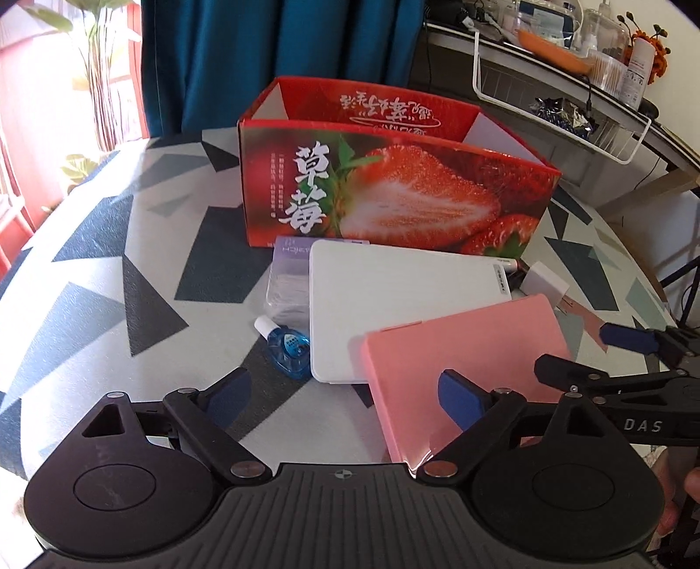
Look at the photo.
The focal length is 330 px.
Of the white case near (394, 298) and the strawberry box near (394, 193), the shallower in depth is the white case.
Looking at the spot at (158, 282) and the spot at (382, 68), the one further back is the spot at (382, 68).
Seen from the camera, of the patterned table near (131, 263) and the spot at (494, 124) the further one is the spot at (494, 124).
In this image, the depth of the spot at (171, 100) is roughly 468mm.
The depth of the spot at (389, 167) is 261mm.
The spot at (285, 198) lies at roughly 279mm from the camera.
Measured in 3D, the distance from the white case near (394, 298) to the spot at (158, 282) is 213mm.
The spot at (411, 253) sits 261mm from the camera.
